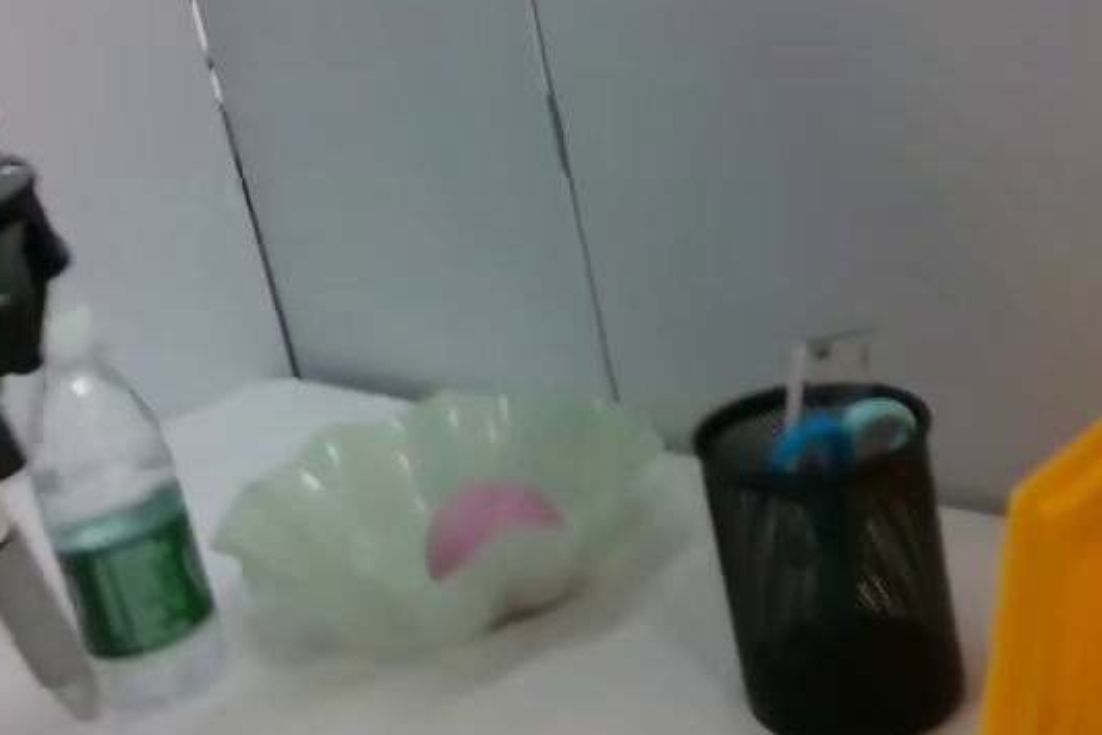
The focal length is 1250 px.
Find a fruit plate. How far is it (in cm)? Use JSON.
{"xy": [344, 506], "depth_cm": 66.4}
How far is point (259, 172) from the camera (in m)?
0.996
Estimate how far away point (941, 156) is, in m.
0.532
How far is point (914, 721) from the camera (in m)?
0.428
